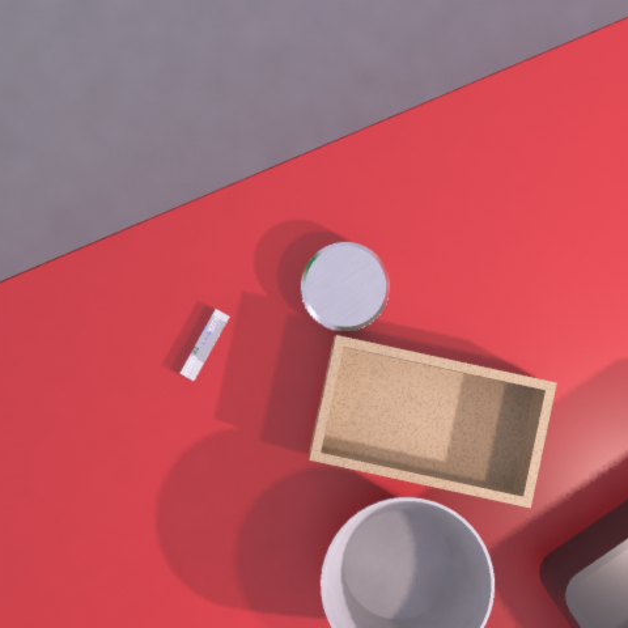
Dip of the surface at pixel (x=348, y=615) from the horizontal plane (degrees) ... 76
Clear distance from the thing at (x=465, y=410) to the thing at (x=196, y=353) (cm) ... 10.4
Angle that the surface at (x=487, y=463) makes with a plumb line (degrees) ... 90
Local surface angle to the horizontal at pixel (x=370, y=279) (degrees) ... 0
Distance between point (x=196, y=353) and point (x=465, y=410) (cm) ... 26.6
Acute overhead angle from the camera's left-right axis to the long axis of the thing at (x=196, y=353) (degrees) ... 61
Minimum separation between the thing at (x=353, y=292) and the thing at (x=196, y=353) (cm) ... 7.3
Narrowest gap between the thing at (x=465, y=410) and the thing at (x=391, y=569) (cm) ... 1.4
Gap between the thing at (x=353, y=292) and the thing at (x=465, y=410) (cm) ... 0.6
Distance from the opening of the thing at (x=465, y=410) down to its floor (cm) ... 5.3
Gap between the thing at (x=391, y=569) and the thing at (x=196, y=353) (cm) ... 20.1
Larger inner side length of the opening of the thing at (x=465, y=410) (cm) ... 19.1
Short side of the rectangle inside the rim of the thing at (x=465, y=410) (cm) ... 10.0
